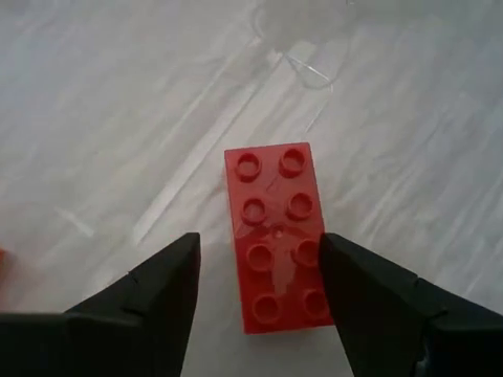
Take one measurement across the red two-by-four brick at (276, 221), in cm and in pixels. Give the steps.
Actual size ≈ 6.2 cm
Edge pixels: (268, 146), (289, 330)
Size in pixels = √((289 − 268)² + (330 − 146)²) = 185 px
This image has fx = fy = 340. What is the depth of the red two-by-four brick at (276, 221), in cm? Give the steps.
Depth = focal length × actual size ÷ size in pixels = 340 × 6.2 ÷ 185 = 11.4 cm
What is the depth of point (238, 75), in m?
0.154
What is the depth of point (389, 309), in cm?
6.6
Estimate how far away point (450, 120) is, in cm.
14.8
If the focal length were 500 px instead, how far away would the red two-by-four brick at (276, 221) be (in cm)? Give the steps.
Depth = focal length × actual size ÷ size in pixels = 500 × 6.2 ÷ 185 = 16.8 cm
